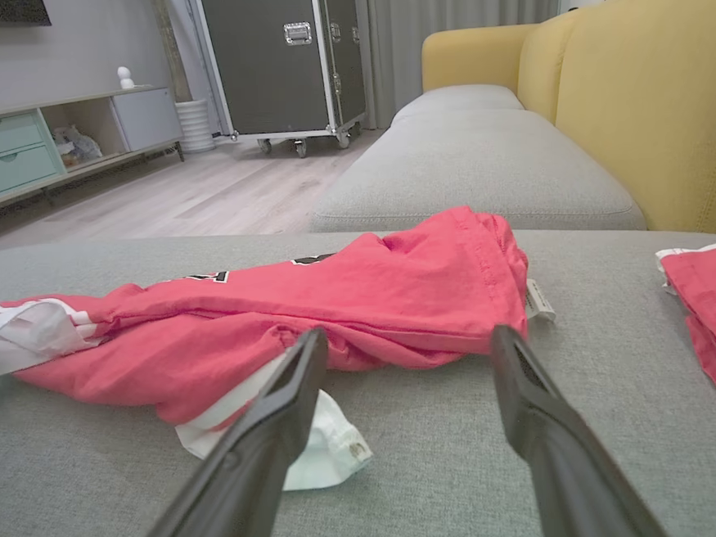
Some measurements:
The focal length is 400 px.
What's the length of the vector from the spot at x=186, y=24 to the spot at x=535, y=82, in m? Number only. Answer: 2.934
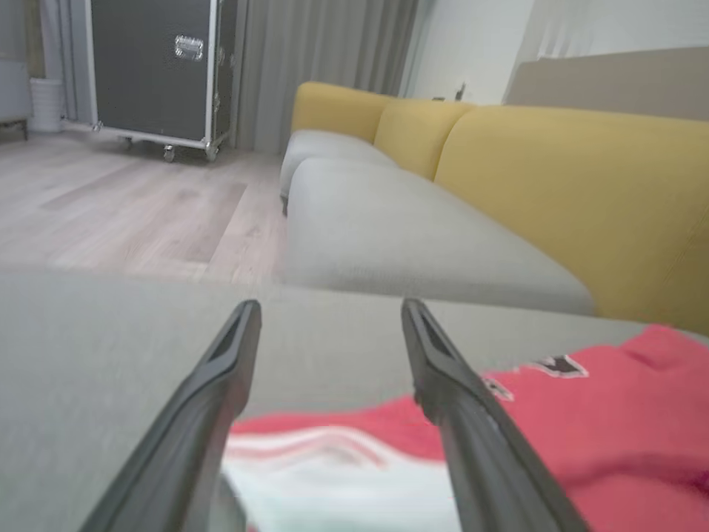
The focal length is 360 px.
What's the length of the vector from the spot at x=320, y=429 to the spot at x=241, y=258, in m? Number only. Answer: 1.167
